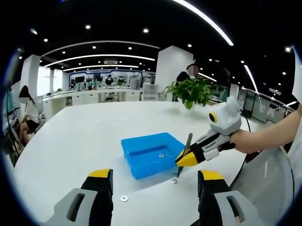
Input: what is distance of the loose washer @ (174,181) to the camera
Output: 21.9 centimeters
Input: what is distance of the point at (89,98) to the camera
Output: 210.2 centimeters
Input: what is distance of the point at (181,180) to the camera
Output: 22.3 centimeters
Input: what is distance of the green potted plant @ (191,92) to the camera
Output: 66.1 centimeters
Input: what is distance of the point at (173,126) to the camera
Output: 56.3 centimeters
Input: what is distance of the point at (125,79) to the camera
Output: 466.5 centimeters
